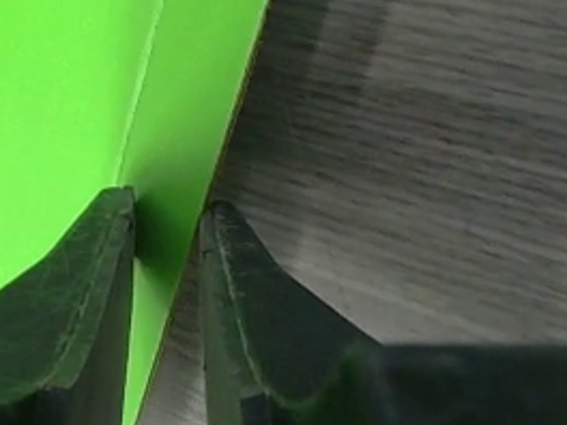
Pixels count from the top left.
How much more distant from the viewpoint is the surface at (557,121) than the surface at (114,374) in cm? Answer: 2.3
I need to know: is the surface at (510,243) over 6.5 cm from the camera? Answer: yes
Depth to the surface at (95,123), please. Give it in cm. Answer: 15.8
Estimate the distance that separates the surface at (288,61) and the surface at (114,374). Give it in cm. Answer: 6.5
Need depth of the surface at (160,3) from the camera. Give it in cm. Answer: 14.4
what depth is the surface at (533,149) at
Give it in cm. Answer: 13.6
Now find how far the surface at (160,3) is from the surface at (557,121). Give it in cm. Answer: 6.8
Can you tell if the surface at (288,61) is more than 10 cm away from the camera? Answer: yes
